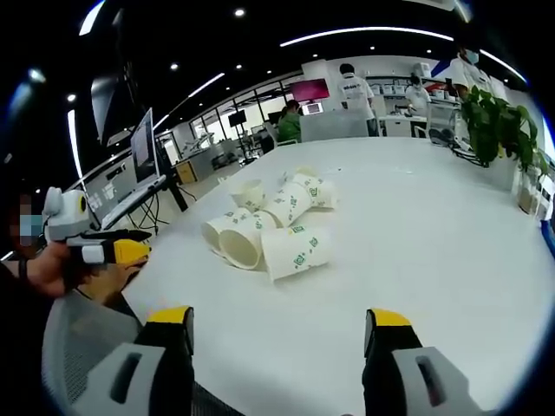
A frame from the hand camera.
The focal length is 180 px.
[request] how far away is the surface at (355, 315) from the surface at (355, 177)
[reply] 39.8 cm
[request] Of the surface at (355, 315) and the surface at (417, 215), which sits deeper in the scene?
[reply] the surface at (417, 215)
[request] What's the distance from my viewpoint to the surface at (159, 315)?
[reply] 7.9 cm
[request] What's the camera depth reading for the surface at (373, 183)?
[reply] 41.3 cm
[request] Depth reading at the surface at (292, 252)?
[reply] 21.5 cm
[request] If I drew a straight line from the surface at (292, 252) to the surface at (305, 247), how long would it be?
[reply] 1.7 cm
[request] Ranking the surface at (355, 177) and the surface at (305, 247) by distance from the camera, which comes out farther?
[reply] the surface at (355, 177)
